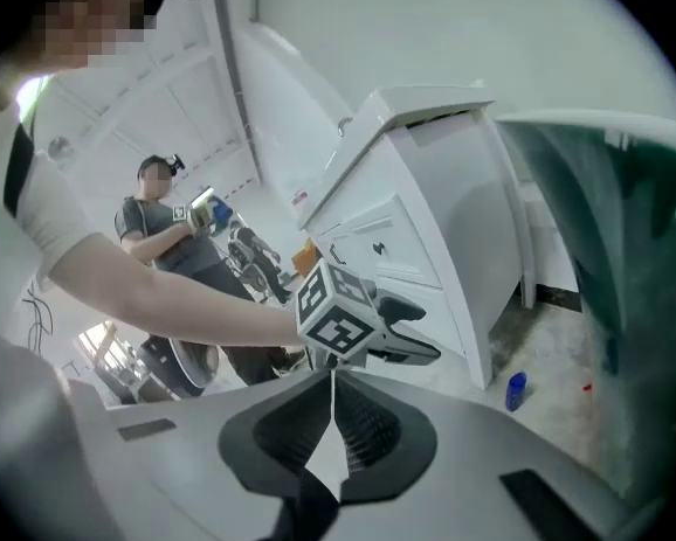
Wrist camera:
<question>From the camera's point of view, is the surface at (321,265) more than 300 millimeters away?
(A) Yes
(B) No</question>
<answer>B</answer>
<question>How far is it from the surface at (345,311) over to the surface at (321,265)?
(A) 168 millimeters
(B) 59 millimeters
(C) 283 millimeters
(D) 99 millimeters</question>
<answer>B</answer>
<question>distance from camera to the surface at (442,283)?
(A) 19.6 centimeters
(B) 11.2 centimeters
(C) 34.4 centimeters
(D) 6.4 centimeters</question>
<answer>C</answer>
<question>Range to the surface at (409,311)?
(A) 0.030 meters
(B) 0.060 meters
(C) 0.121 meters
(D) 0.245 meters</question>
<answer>D</answer>
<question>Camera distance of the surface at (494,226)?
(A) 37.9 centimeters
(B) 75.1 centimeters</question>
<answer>A</answer>
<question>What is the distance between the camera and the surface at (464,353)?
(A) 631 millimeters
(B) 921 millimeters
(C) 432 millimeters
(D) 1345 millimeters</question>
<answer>C</answer>
